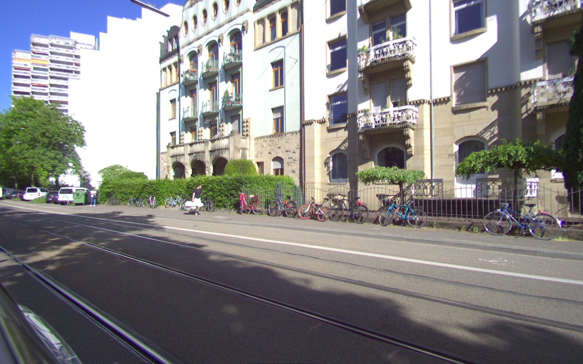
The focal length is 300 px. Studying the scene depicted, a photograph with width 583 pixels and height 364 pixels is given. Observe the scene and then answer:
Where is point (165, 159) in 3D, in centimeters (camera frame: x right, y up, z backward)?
(-1317, 230, -3291)

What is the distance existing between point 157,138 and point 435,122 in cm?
3391

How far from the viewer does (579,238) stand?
785cm

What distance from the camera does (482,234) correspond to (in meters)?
8.95

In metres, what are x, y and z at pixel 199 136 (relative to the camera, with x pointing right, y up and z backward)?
(-8.10, 4.04, -28.02)

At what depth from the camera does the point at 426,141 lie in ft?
51.5

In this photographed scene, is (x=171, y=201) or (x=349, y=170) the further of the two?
(x=171, y=201)

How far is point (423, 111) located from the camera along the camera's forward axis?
15758 mm

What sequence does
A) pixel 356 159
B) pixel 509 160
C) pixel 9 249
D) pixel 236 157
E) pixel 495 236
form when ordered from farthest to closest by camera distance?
pixel 236 157
pixel 356 159
pixel 509 160
pixel 495 236
pixel 9 249

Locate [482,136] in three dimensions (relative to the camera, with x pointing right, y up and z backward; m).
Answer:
(9.35, 2.08, -14.53)

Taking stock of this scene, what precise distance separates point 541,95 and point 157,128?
38214 millimetres

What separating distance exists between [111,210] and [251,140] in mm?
11615

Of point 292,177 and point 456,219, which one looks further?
point 292,177

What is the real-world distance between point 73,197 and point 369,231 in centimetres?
2976

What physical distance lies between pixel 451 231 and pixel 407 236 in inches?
65.2

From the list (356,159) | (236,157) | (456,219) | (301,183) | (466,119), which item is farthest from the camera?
(236,157)

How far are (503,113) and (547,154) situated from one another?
566 centimetres

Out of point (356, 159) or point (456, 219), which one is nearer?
point (456, 219)

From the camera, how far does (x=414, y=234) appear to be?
362 inches

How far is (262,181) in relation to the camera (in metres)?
17.4

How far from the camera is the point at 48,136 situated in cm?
3633

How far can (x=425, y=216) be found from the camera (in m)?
11.9

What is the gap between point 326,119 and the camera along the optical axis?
19.9 meters
